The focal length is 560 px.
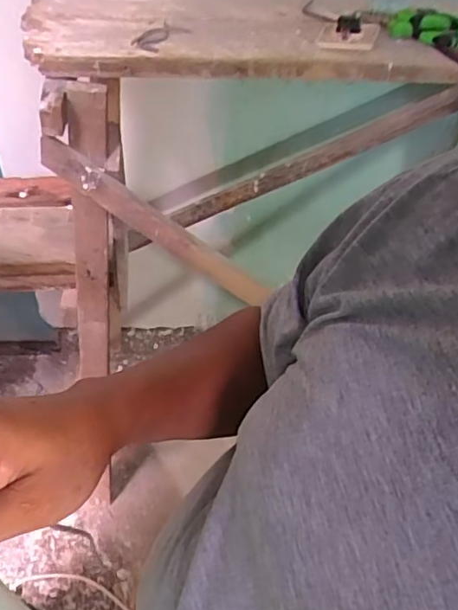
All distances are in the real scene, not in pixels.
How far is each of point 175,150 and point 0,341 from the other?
954 millimetres

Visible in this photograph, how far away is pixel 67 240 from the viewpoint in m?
1.041

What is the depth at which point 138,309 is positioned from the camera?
173.4 cm

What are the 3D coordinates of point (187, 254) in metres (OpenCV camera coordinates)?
(-0.069, -0.082, 0.920)

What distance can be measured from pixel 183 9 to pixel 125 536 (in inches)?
46.57

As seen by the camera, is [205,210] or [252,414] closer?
[252,414]

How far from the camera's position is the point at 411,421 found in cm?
24.1

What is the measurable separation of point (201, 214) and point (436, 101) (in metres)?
0.541

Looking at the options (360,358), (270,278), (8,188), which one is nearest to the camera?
(360,358)

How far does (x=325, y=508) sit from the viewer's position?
0.260 metres

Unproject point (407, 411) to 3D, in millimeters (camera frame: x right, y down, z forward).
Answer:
(78, 47, 245)

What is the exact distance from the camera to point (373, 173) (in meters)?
1.452

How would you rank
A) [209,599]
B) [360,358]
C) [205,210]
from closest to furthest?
[360,358] → [209,599] → [205,210]

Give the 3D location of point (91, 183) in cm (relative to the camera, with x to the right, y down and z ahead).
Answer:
(-20.3, -17.8, 82.3)

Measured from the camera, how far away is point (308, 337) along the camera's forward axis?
33.4cm

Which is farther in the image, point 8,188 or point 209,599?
point 8,188

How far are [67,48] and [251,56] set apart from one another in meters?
0.257

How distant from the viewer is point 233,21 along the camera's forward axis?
0.895 meters

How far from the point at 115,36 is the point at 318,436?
2.450 ft

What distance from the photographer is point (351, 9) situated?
0.939 m

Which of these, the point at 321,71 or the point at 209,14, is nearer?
the point at 321,71

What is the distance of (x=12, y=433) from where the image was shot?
0.886 ft

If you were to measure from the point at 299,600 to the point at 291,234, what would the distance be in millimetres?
1249
